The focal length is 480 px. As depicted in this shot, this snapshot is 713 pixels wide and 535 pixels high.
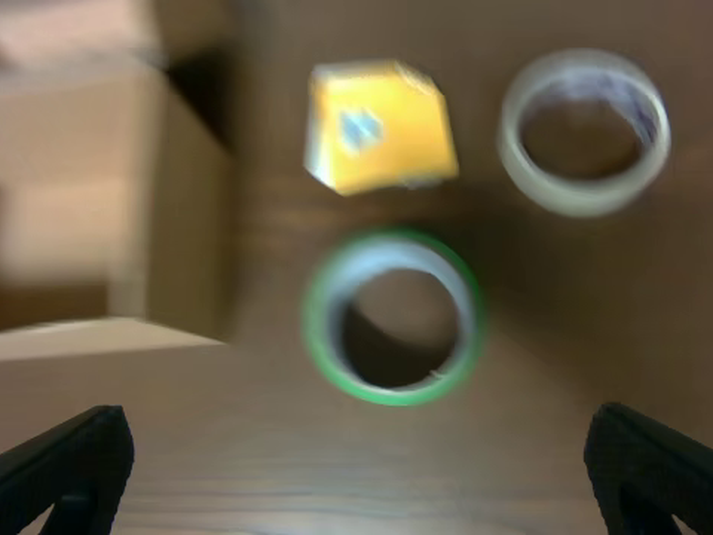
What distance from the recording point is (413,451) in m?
0.266

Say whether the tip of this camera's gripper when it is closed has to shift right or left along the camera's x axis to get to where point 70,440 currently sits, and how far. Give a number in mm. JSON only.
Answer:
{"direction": "left", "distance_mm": 47}

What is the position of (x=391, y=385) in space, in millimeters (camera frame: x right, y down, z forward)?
(20, 68, 276)

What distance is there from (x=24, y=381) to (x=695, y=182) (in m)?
0.433

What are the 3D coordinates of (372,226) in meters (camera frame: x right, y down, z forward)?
(0.010, -0.025, 0.301)

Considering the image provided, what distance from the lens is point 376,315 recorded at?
0.287 m

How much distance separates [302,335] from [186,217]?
3.78 inches

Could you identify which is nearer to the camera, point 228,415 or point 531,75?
point 228,415

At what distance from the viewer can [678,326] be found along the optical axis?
0.261 meters

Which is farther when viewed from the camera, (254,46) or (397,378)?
(254,46)

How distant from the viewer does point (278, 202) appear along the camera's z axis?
31.5 cm

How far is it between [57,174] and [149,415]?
0.621 feet

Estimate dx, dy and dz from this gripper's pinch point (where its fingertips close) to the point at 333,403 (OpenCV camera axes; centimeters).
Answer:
(-1.3, 4.4, 18.4)

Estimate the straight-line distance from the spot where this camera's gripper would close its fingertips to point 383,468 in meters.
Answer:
0.188

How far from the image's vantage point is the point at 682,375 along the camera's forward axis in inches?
10.03

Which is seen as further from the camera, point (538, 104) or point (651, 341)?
point (538, 104)

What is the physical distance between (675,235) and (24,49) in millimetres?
485

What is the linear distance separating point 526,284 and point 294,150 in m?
0.171

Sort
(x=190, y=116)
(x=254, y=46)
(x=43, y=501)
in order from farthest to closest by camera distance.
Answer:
(x=254, y=46), (x=190, y=116), (x=43, y=501)

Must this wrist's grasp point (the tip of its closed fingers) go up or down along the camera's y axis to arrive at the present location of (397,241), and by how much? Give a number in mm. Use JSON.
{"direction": "up", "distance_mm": 48}

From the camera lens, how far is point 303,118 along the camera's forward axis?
328 mm

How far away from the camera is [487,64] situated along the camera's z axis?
0.317 metres

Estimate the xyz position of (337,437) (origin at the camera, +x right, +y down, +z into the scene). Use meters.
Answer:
(-0.010, 0.096, 0.273)

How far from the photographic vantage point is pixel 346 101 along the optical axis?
30.5 centimetres

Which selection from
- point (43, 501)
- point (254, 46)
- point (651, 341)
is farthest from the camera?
point (254, 46)

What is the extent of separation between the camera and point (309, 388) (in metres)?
0.283

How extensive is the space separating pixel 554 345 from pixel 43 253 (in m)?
0.338
